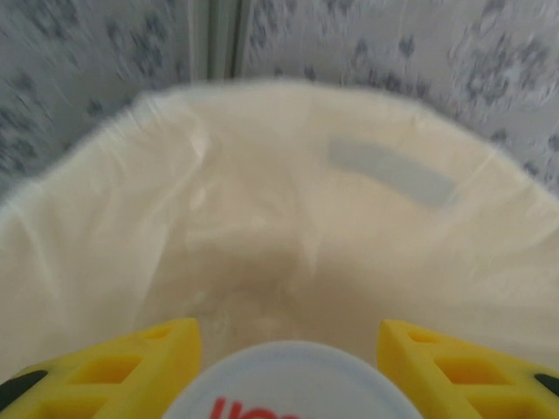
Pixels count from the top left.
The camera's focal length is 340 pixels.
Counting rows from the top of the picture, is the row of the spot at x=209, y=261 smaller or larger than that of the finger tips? Smaller
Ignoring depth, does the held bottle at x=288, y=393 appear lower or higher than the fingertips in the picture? Lower
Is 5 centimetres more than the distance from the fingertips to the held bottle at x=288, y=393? Yes
